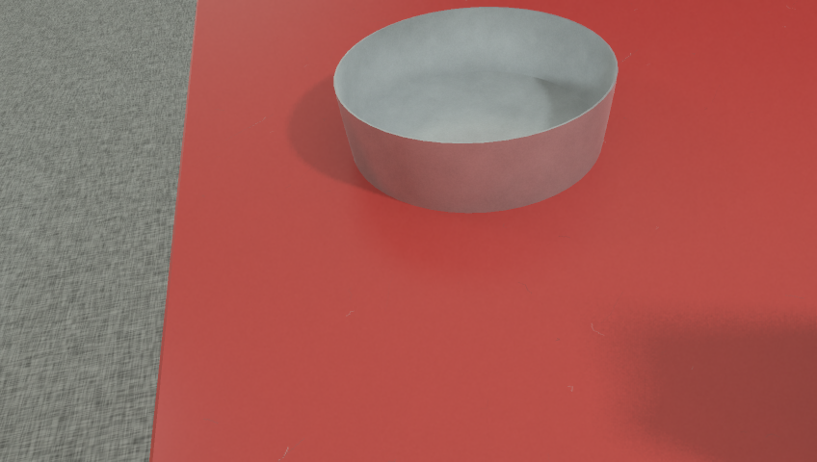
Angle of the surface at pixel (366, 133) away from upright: 4°
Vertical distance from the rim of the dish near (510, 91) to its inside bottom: 4.0 cm
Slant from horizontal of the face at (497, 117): 0°
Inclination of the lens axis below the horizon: 40°
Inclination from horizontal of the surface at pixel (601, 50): 87°
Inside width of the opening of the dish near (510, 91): 14.1 cm
